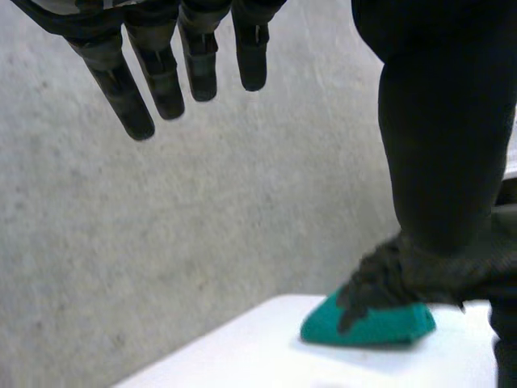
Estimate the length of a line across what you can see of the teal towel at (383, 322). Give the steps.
Actual size ≈ 19.7 cm
Opposite edges: (308, 316), (434, 327)
Size in the image = √((434 - 308)² + (327 - 316)²) = 126 px
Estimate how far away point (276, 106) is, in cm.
106.1
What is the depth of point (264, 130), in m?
0.996
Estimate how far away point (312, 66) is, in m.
1.255
